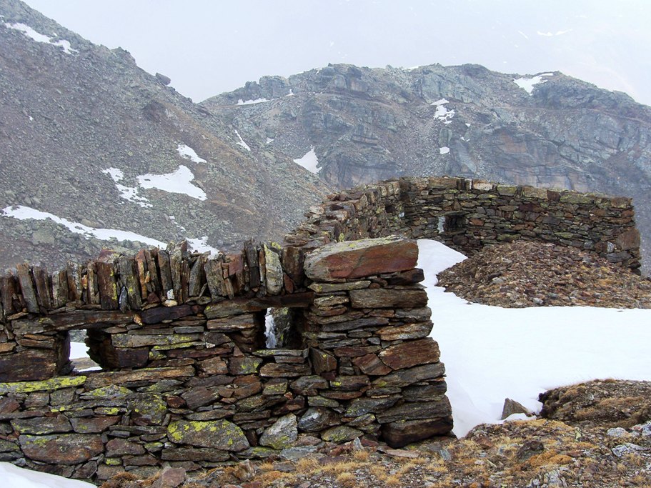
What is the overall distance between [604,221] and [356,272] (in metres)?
10.8

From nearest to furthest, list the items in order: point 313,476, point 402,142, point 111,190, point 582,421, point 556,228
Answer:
point 313,476 → point 582,421 → point 556,228 → point 111,190 → point 402,142

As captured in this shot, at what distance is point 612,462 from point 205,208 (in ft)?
107

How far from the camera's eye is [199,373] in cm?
631

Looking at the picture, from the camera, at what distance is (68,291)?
20.0ft

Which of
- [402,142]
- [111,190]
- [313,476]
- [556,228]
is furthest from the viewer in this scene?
[402,142]

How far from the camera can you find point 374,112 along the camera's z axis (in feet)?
257

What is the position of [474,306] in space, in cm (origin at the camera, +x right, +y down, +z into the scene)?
(318, 134, 1095)

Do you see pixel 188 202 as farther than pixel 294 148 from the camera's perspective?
No

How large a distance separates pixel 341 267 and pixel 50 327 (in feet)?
11.7

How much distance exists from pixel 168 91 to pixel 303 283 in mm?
52943

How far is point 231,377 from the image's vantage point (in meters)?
6.31

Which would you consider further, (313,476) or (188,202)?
(188,202)

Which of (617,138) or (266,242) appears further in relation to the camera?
(617,138)

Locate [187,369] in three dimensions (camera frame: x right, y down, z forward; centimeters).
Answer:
(-169, 153, 627)

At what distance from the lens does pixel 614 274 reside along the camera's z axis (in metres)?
12.8

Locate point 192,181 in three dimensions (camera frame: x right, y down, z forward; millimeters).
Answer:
(-10039, -4750, 38569)

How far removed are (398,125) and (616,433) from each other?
75.4 meters

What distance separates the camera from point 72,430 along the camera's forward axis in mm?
6085

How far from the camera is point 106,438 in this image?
6149 millimetres

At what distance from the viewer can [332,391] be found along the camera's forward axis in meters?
6.32

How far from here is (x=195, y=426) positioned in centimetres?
619

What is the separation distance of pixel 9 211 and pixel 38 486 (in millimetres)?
26817
